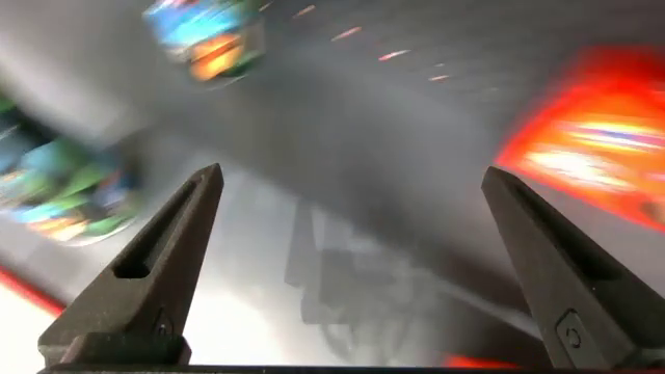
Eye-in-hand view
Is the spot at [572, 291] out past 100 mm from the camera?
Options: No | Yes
No

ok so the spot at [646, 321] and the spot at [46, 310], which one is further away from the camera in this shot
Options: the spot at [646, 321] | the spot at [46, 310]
the spot at [46, 310]

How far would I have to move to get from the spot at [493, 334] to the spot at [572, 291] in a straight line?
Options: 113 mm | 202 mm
202 mm

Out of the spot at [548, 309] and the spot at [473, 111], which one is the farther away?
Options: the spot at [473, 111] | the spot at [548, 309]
the spot at [473, 111]

